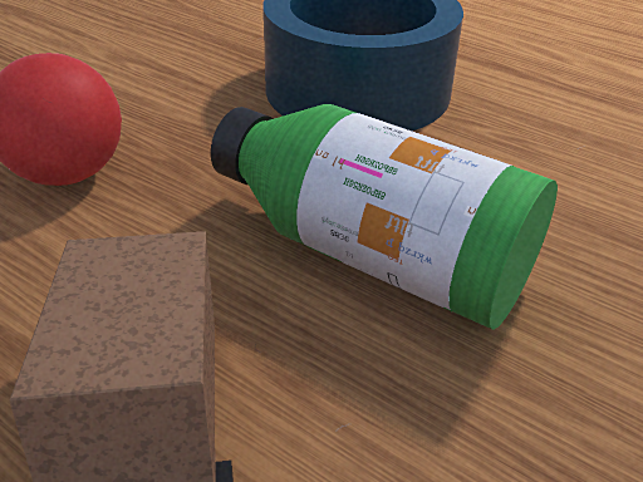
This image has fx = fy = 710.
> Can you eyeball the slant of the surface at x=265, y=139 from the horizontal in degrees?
46 degrees.
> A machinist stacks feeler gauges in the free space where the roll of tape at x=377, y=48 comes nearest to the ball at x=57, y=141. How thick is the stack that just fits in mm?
84 mm.
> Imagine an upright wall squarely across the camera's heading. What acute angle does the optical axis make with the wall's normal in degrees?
39 degrees.
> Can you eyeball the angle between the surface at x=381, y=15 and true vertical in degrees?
0 degrees.
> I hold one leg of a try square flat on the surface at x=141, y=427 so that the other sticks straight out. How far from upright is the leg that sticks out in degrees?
80 degrees.
